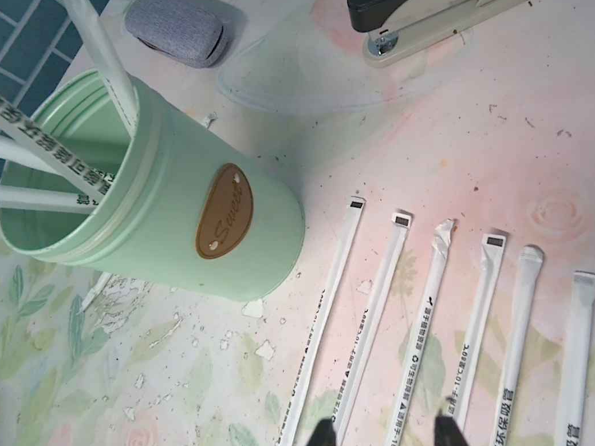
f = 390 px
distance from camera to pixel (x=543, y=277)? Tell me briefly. About 22.4 cm.
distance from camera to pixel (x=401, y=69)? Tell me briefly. About 32.8 cm.
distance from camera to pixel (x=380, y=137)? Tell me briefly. About 31.9 cm.
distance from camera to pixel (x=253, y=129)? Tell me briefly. About 40.0 cm.
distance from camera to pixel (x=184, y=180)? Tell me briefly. About 23.0 cm.
